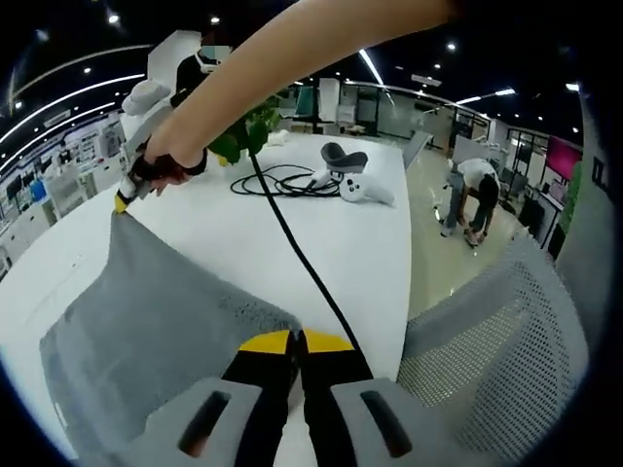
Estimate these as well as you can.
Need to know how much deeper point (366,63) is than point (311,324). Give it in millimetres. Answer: approximately 3718 mm
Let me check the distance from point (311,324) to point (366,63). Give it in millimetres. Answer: approximately 6286 mm
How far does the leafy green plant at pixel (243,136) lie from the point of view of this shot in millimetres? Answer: approximately 484 mm
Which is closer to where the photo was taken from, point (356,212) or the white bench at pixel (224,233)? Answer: the white bench at pixel (224,233)
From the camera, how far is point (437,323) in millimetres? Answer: approximately 177 mm
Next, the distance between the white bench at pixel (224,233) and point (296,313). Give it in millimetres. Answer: approximately 210 mm
